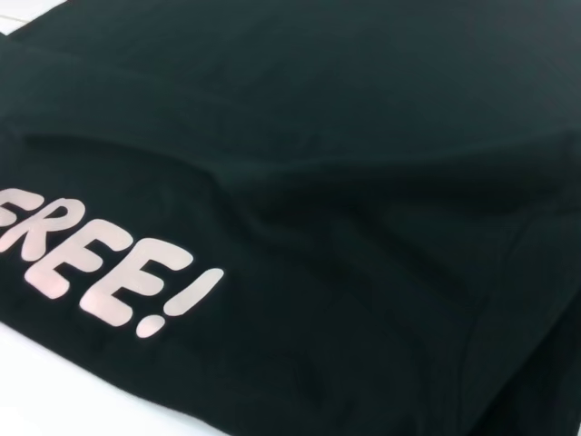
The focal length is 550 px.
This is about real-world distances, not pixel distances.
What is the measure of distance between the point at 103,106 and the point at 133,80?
4.0 centimetres

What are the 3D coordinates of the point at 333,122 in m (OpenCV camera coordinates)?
(0.026, -0.068, 0.382)

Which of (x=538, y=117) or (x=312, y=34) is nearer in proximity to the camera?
(x=538, y=117)

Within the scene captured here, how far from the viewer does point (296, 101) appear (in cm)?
40.7

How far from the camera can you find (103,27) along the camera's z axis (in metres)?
0.533

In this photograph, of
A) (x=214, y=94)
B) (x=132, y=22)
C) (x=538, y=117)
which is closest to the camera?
(x=538, y=117)

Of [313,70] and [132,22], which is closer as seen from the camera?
[313,70]

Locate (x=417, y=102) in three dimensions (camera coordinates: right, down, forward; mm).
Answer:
(85, -82, 387)

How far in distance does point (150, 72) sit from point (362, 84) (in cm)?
17.9

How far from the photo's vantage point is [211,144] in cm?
37.6

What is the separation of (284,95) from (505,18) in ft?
0.651

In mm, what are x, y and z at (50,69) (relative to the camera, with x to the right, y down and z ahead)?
(-214, -131, 483)

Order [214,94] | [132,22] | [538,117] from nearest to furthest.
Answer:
[538,117] < [214,94] < [132,22]

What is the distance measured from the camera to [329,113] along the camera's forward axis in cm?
39.1

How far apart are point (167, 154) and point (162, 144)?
1.4 centimetres

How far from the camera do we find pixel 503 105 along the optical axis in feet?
1.222

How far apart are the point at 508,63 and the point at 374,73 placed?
98 mm

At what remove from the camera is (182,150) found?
0.375 meters

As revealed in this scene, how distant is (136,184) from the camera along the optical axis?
358 mm

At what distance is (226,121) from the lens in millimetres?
396

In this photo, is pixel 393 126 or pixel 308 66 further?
pixel 308 66

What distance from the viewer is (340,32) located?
47.3cm

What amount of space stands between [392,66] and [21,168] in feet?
0.921
